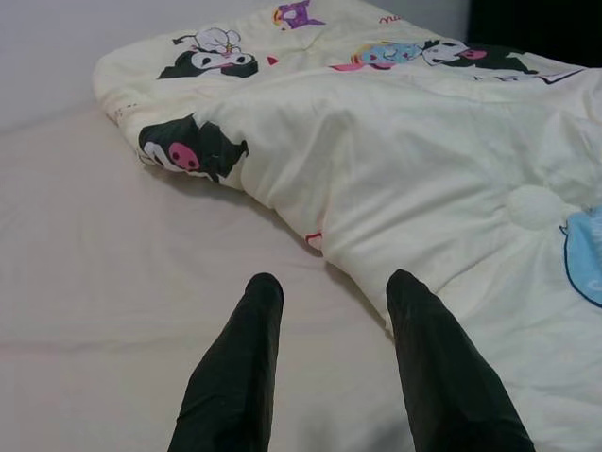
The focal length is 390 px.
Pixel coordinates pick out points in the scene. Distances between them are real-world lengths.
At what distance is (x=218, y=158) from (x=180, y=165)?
6.5cm

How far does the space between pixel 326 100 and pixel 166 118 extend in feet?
1.03

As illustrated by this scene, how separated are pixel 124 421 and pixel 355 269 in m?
0.21

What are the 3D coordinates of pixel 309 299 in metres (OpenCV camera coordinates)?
(0.007, 0.065, 0.338)

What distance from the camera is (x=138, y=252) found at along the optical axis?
1.397 ft

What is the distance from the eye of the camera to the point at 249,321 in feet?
0.27

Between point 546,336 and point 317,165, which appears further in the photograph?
point 317,165

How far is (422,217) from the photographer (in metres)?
0.29

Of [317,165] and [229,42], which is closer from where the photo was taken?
[317,165]

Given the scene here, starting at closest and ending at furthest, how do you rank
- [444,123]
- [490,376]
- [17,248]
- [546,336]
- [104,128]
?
[490,376] < [546,336] < [444,123] < [17,248] < [104,128]

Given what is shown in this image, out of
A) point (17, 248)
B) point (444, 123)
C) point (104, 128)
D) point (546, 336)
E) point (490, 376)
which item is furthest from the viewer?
point (104, 128)

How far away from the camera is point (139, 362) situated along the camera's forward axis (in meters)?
0.32

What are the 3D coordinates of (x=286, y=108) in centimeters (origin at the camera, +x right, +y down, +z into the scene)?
(-1.3, -10.4, 33.6)

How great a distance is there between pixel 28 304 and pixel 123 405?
184 millimetres

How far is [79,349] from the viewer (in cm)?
34.1

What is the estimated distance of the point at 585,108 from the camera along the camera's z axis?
0.973 feet

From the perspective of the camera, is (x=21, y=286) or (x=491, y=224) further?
(x=21, y=286)

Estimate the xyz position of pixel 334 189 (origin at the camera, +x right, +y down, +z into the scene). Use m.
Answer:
(0.027, -0.030, 0.318)

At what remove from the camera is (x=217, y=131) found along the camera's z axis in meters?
0.39

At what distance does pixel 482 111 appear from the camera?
0.29m

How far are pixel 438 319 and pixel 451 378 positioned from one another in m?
0.02

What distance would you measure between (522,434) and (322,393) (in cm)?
23.3

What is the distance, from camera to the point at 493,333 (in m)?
0.24
